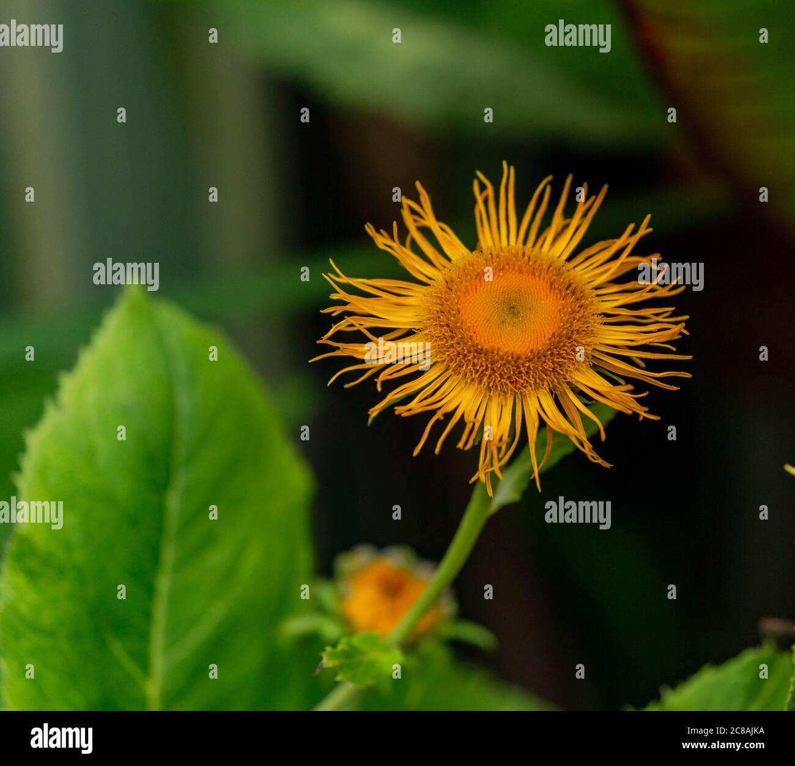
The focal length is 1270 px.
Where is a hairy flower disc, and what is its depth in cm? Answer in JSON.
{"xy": [507, 322], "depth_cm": 26.6}
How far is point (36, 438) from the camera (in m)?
0.324
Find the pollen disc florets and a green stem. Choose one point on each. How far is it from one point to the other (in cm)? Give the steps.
Pollen disc florets: pixel (510, 320), depth: about 26.7 cm
Green stem: pixel (431, 592), depth: about 25.7 cm
Difference in the image plane: about 5.8 cm
Depth difference = 26.7 - 25.7 = 1.0 cm
Distance = sqrt(difference in the image plane^2 + depth difference^2) = sqrt(5.8^2 + 1.0^2) = 5.9 cm
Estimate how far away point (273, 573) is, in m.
0.359
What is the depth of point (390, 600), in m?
0.350
